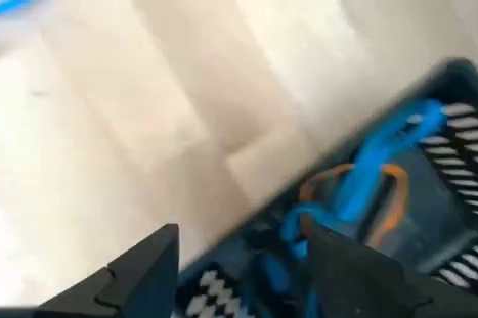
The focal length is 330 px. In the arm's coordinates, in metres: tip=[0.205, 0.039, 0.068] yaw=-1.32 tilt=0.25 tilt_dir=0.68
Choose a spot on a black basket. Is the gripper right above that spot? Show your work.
Black basket: pixel (469, 235)
Going straight down, the gripper lands at: (249, 219)
Error right in the picture ≈ 0.119 m
Error up in the picture ≈ -0.018 m
Picture right, in the arm's axes = (cos(yaw), sin(yaw)) = (cos(-1.32), sin(-1.32)) = (0.248, -0.969)
Picture up, in the arm's axes = (-sin(yaw), cos(yaw)) = (0.969, 0.248)
Move = error right × picture right + error up × picture up = 0.119 × (0.248, -0.969) + (-0.018) × (0.969, 0.248) = (0.012, -0.120) m
Target = tip + move = (0.205, 0.039) + (0.012, -0.120) = (0.217, -0.081) m
Distance to move = √(0.012² + (-0.120)²) = 0.121 m
Lined up (within 0.02 m)? 0.121 ≥ 0.02, so no
